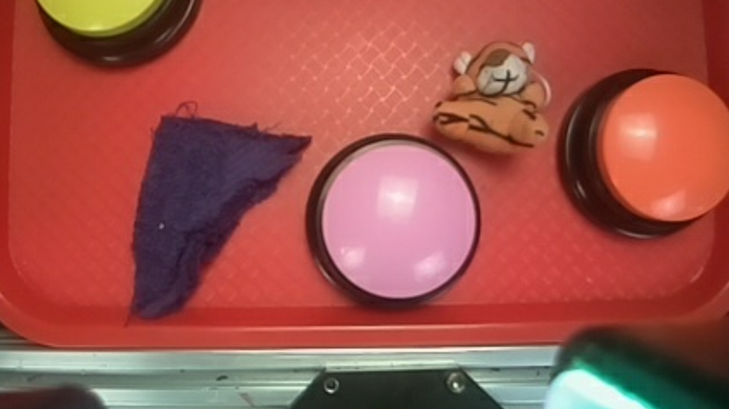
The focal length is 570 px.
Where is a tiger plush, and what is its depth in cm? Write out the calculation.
Pixel: (494, 100)
Edge pixels: (491, 44), (491, 152)
Apparent size = 152 - 44 = 108 px
Actual size ≈ 5.2 cm
Depth = focal length · actual size / apparent size = 570 · 5.2 / 108 = 27.4 cm
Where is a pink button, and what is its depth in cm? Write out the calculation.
Pixel: (394, 220)
Edge pixels: (308, 220), (479, 220)
Apparent size = 479 - 308 = 171 px
Actual size ≈ 7.9 cm
Depth = focal length · actual size / apparent size = 570 · 7.9 / 171 = 26.3 cm
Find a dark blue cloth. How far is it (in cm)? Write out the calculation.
Pixel: (197, 209)
Edge pixels: (147, 168), (231, 234)
Apparent size = √((231 - 147)² + (234 - 168)²) = 107 px
Actual size ≈ 5.2 cm
Depth = focal length · actual size / apparent size = 570 · 5.2 / 107 = 27.7 cm
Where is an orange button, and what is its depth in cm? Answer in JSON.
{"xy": [665, 147], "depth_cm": 26.2}
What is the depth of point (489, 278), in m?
0.292
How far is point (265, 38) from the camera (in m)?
0.295
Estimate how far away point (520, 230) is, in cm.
29.3
